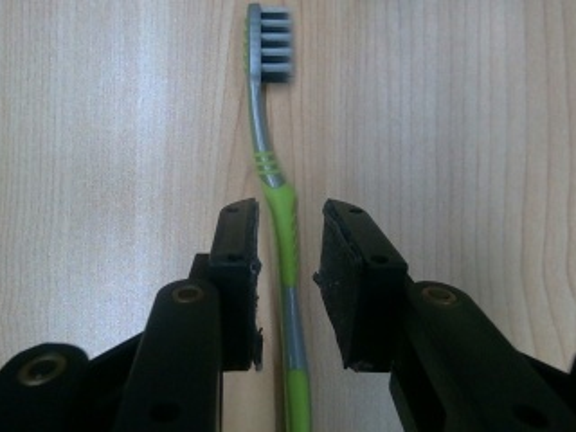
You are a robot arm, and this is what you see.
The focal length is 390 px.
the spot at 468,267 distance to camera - 16.4 centimeters
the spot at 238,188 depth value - 15.4 centimeters
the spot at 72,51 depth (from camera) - 14.6 centimeters
